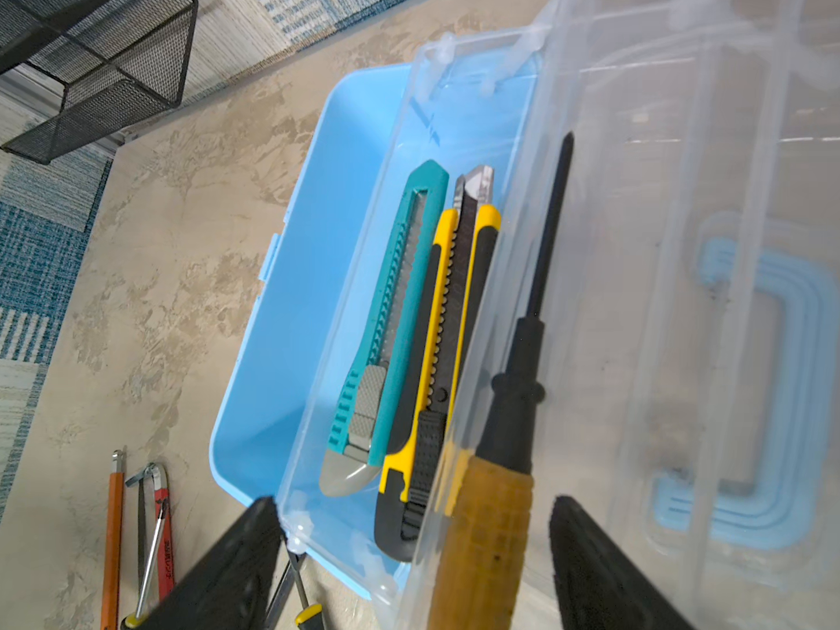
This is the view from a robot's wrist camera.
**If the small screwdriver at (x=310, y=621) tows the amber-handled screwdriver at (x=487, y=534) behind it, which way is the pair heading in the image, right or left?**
left

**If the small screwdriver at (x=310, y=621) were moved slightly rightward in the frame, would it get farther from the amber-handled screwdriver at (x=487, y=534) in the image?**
no

